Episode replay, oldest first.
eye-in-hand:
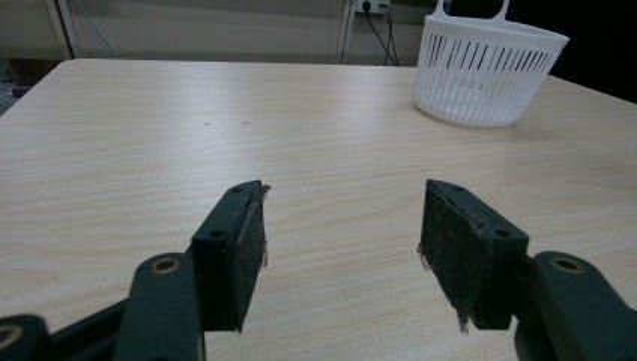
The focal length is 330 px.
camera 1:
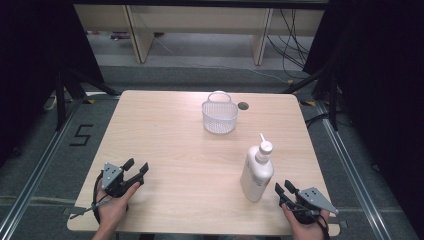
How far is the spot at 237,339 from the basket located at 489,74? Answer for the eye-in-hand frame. My estimate is 0.320 metres.
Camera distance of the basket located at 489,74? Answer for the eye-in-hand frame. About 0.317 metres from the camera.
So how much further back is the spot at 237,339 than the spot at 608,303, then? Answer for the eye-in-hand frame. My estimate is 0.080 metres.
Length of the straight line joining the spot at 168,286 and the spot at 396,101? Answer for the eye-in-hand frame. Close to 0.385 metres.
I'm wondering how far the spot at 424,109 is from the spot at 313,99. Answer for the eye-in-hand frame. roughly 0.128 metres
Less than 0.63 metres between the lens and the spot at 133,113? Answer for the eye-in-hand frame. Yes.
